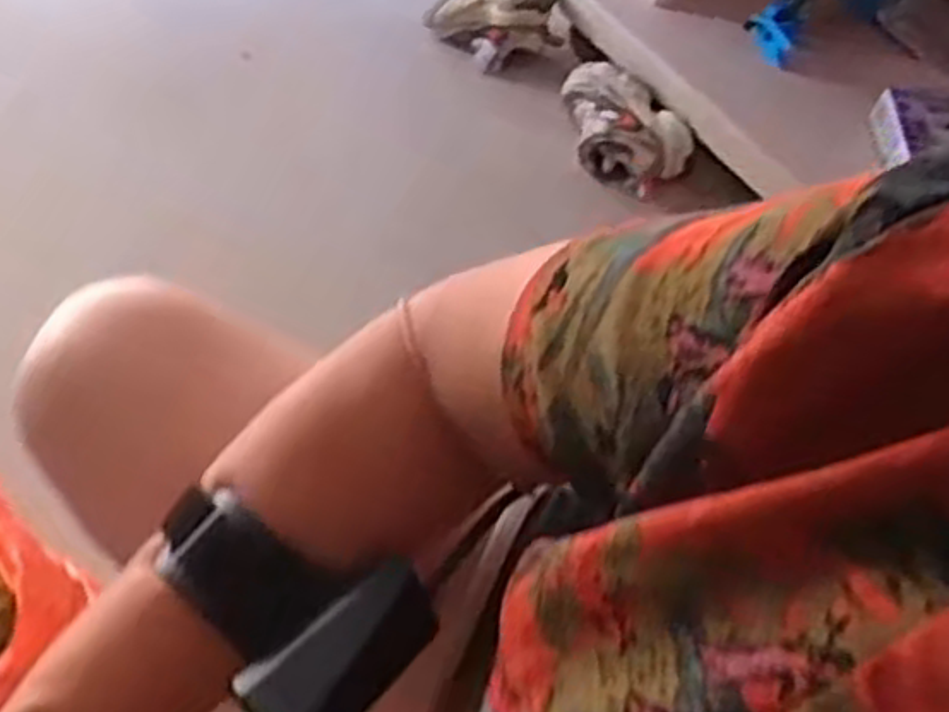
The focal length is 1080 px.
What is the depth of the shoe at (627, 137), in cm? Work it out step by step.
Opposite edges: (569, 72), (682, 175)
Actual span parallel to the image plane ~ 15.9 cm
Span in pixels = sqrt((682 - 569)**2 + (175 - 72)**2) = 153 px
Distance from the camera = focal length * actual span / span in pixels = 1080 * 15.9 / 153 = 112.2 cm
